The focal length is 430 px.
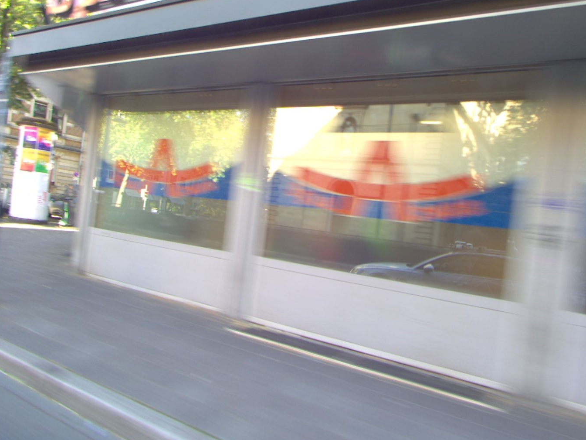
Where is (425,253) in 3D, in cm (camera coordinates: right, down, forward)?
(137, 33, 450)

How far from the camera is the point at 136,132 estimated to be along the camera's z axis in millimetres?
6696

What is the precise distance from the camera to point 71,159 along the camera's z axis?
32781mm

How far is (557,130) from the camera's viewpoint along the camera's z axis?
396 centimetres

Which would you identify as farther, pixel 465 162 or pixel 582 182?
pixel 465 162

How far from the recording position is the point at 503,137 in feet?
14.0

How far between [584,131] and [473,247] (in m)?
1.33

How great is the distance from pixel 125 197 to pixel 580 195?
27.1 ft

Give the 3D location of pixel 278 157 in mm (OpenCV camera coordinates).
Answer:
(-189, -766, 5471)

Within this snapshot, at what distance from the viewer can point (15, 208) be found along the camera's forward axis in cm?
1673

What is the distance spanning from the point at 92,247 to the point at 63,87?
8.31ft

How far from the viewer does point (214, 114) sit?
602cm

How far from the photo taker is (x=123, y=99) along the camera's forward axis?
709cm

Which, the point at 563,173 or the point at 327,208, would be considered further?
the point at 327,208

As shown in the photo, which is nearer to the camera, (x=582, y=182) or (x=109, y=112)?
(x=582, y=182)

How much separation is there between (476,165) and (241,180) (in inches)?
109

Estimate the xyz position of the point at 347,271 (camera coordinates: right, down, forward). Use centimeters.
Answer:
(64, 59, 515)

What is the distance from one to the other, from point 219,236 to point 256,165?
200 inches

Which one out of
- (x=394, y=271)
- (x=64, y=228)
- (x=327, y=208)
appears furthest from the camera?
(x=64, y=228)

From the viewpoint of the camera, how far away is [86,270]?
7.03 m

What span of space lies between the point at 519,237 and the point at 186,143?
14.1 feet

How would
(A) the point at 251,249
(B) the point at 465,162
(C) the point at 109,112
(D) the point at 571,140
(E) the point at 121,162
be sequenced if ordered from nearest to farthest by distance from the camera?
(D) the point at 571,140 → (B) the point at 465,162 → (A) the point at 251,249 → (E) the point at 121,162 → (C) the point at 109,112

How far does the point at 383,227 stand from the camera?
472 cm
